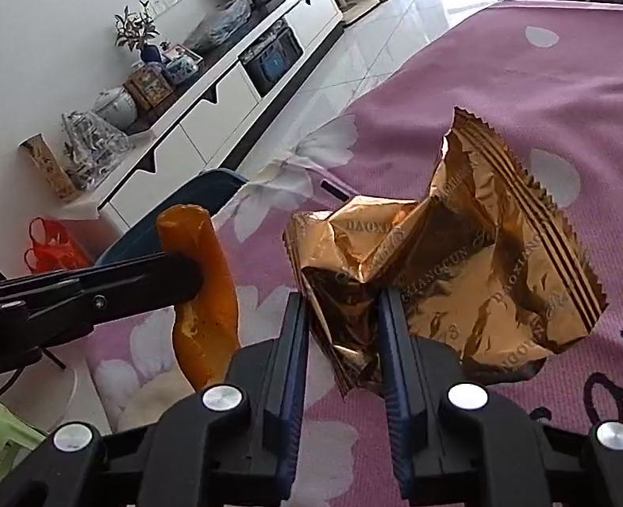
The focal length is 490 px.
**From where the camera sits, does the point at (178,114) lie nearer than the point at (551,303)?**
no

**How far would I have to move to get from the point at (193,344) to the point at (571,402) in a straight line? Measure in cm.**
14.0 cm

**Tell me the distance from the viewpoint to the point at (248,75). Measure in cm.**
219.9 cm

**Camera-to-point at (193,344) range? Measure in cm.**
18.1 cm

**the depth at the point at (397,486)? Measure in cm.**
16.0 cm

